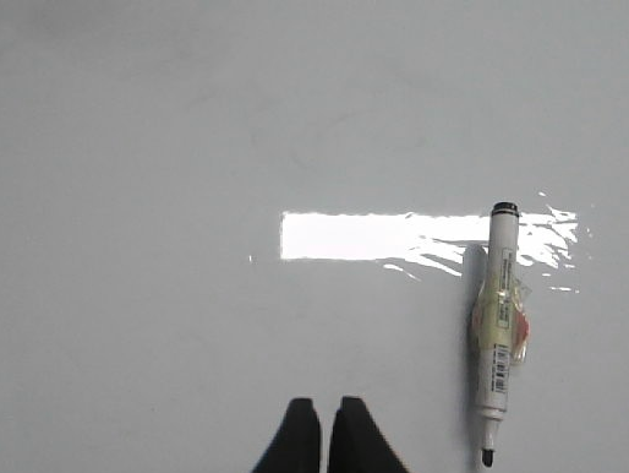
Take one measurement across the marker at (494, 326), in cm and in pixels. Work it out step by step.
Real size ≈ 13.7 cm
Endpoints: (491, 465), (498, 203)
Apparent size = √((498 − 491)² + (465 − 203)²) = 262 px
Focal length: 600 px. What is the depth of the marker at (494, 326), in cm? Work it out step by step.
Distance from the camera = focal length × real size / apparent size = 600 × 13.7 / 262 = 31.4 cm
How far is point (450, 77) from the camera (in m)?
0.399
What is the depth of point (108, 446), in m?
0.279
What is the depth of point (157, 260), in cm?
32.0
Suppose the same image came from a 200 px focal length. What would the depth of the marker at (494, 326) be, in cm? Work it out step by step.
Distance from the camera = focal length × real size / apparent size = 200 × 13.7 / 262 = 10.5 cm
